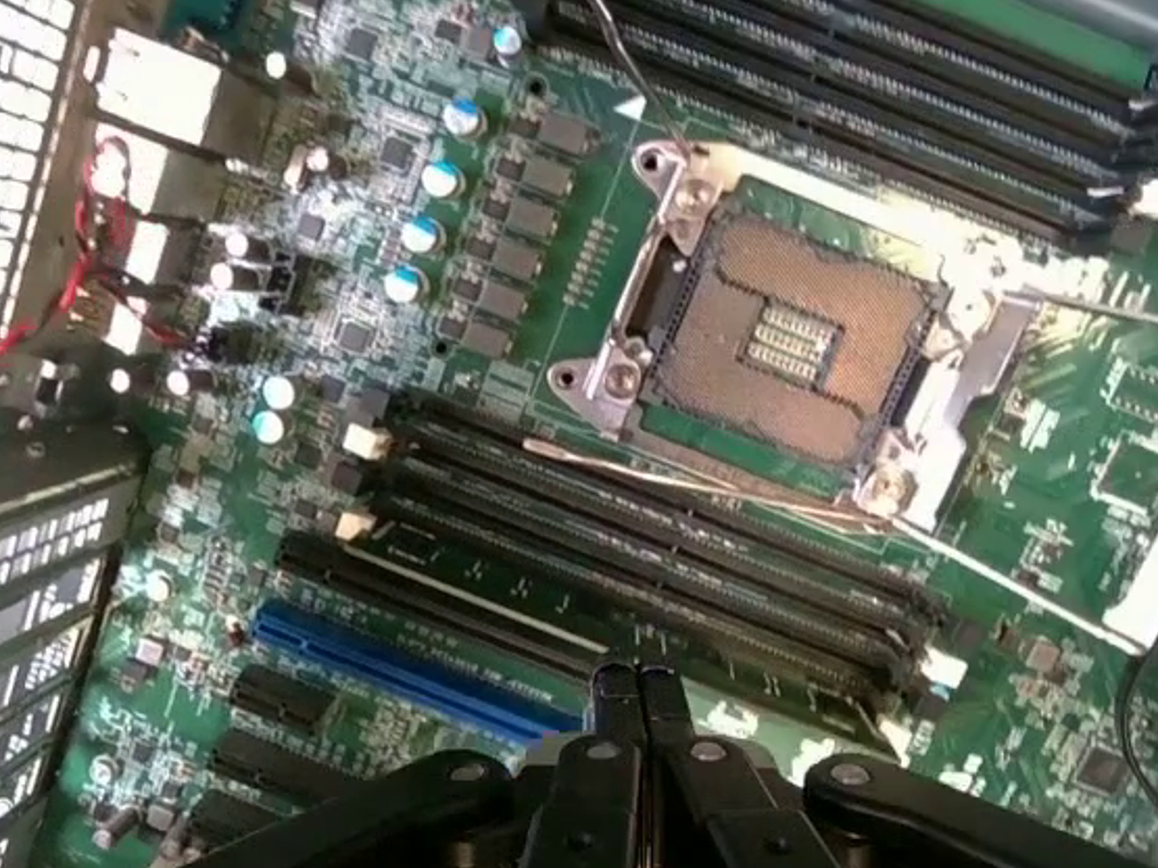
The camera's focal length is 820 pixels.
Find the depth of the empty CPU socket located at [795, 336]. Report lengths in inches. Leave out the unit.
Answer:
7.9
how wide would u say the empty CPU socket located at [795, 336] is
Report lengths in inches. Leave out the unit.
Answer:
2.3
